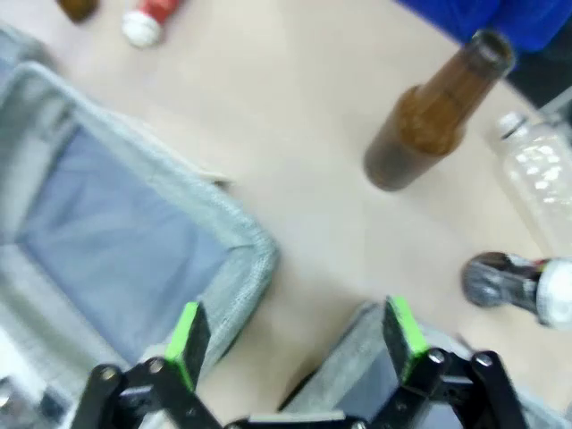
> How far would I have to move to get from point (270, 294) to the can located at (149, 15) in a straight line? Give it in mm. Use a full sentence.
The Euclidean distance from point (270, 294) to the can located at (149, 15) measures 325 millimetres.
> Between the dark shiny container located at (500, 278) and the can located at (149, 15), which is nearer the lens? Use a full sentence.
Between the can located at (149, 15) and the dark shiny container located at (500, 278), the one closer to the camera is the dark shiny container.
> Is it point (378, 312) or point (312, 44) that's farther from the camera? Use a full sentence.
Out of point (378, 312) and point (312, 44), the one further from the camera is point (312, 44).
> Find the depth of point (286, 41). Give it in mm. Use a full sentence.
Measured from the camera, point (286, 41) is 332 millimetres away.
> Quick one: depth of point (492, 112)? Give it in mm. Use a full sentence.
The distance from the camera to point (492, 112) is 323 millimetres.
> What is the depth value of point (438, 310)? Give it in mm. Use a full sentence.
From the lens, point (438, 310) is about 292 millimetres away.
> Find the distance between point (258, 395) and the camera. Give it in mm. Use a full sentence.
The depth of point (258, 395) is 282 millimetres.
